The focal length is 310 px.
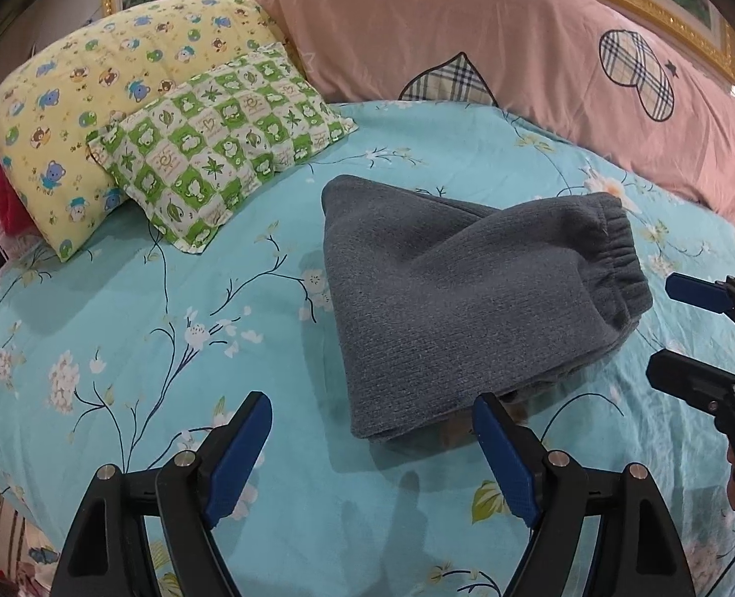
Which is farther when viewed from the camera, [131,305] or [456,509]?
[131,305]

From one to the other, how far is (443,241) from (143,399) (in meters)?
0.258

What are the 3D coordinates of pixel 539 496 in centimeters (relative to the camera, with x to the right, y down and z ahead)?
(4.5, 5.1, 5.9)

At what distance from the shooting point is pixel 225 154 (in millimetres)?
323

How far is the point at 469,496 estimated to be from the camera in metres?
0.143

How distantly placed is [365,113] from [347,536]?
55.6 cm

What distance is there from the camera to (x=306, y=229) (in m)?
0.309

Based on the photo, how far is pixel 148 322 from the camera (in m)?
0.230

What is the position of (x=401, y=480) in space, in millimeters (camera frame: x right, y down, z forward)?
(19, 103, 153)

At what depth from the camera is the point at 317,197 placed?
0.348m

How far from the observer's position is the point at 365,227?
0.196 m

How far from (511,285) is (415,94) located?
474 mm

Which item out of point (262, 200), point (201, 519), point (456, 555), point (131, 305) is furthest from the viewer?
point (262, 200)

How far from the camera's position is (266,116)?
1.166ft

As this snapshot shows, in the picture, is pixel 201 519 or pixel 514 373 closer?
pixel 201 519

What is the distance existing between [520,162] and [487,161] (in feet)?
0.184

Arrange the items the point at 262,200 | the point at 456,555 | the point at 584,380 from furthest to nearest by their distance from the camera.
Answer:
the point at 262,200
the point at 584,380
the point at 456,555

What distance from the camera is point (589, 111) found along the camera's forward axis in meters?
0.362

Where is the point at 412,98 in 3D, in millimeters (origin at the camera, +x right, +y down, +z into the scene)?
(80, -364, 470)

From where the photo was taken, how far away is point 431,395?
130mm

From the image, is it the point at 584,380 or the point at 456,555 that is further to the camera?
the point at 584,380

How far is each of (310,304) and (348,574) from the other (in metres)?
0.195

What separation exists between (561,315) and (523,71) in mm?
474
